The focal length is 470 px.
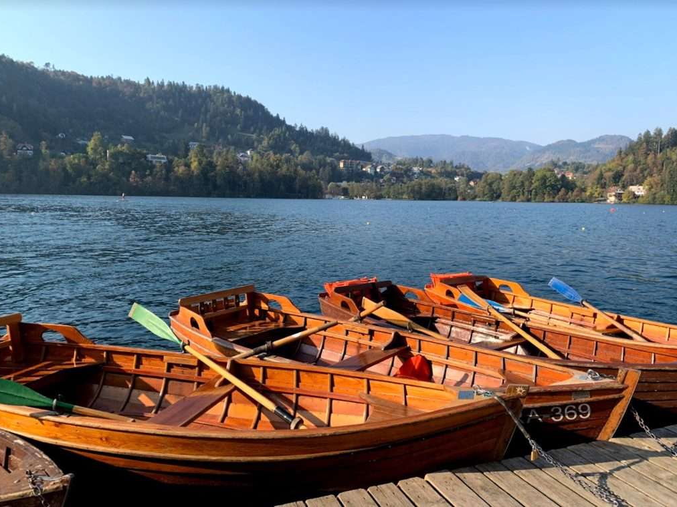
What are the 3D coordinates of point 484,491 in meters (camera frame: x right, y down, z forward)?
(2.17, 3.56, 7.01)

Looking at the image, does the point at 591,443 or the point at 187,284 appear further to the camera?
the point at 187,284

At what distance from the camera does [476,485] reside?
23.4 feet

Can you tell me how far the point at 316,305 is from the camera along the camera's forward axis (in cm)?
2647

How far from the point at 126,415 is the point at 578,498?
8418mm

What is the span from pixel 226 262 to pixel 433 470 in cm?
3365

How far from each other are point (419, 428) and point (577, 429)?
3400 mm

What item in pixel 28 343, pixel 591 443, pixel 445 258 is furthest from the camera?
pixel 445 258

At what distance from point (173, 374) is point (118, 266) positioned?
2822cm

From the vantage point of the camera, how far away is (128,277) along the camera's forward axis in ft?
104

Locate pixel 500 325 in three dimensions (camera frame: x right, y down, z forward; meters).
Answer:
(5.30, 2.37, 15.39)

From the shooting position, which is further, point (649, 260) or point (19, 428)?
point (649, 260)

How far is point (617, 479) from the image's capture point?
7429 millimetres

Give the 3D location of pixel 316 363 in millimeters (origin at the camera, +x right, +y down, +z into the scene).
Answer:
(-598, 3020, 12914)

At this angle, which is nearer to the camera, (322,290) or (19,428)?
(19,428)

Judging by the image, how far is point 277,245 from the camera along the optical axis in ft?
167

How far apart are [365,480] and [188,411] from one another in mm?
3344

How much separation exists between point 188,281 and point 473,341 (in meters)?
21.6

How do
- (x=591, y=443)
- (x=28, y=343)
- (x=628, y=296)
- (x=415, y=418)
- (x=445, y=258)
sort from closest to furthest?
(x=415, y=418), (x=591, y=443), (x=28, y=343), (x=628, y=296), (x=445, y=258)

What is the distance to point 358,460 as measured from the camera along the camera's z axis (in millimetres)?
7218

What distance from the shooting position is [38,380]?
966 cm

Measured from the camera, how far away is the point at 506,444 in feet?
25.9

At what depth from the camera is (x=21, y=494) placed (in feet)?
19.2
